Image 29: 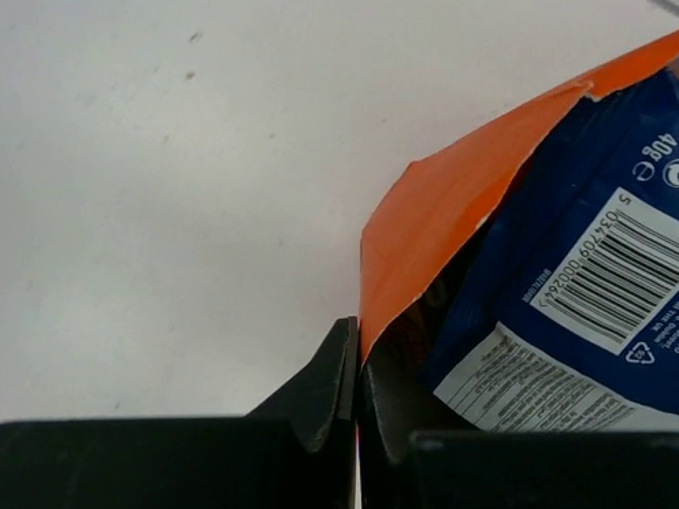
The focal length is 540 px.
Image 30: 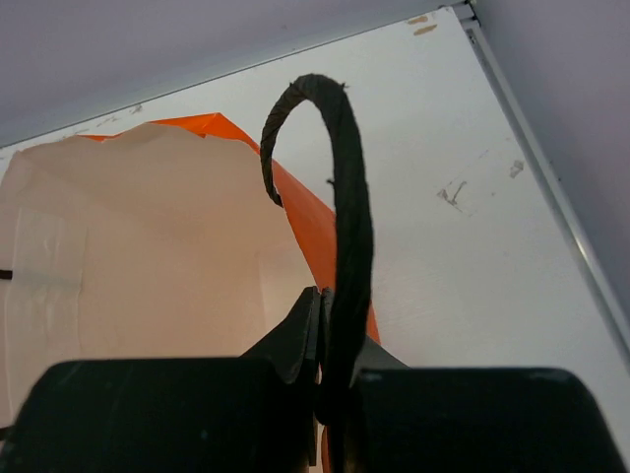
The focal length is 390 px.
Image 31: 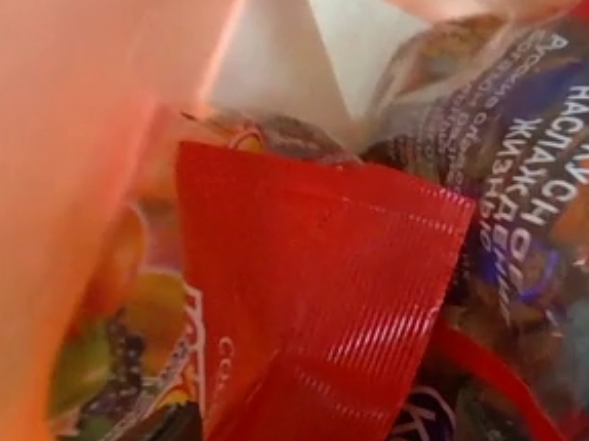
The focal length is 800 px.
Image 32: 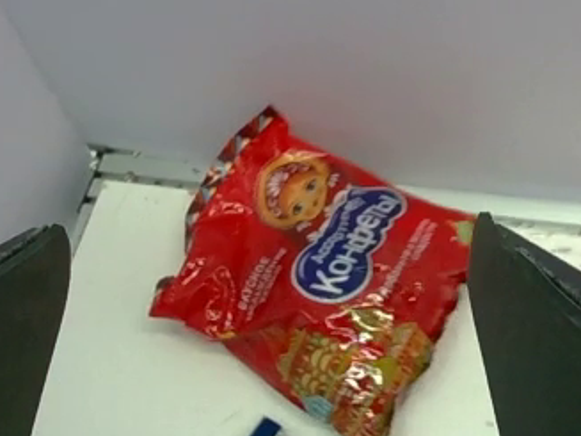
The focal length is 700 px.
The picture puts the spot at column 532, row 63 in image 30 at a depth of 18 inches.
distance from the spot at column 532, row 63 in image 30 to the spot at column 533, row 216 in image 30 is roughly 7 inches
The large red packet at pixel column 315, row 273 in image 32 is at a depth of 21 inches.
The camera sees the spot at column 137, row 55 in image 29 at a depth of 15 inches.
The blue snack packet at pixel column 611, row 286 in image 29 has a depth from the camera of 5 inches.
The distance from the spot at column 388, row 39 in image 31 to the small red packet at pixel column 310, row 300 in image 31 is 7 inches.
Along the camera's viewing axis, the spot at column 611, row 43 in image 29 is 14 inches out.
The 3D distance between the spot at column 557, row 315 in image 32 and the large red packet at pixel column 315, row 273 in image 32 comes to 17 inches.
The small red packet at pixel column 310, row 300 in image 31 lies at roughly 6 inches from the camera.
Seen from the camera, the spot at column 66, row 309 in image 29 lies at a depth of 15 inches.
